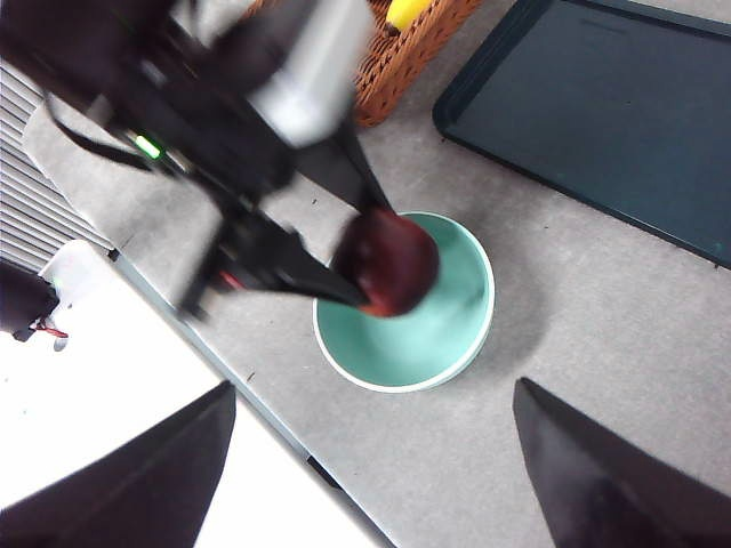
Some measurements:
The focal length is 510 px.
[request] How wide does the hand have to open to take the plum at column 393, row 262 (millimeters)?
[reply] 55 millimeters.
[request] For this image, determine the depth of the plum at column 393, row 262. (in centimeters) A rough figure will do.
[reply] 26 centimeters.
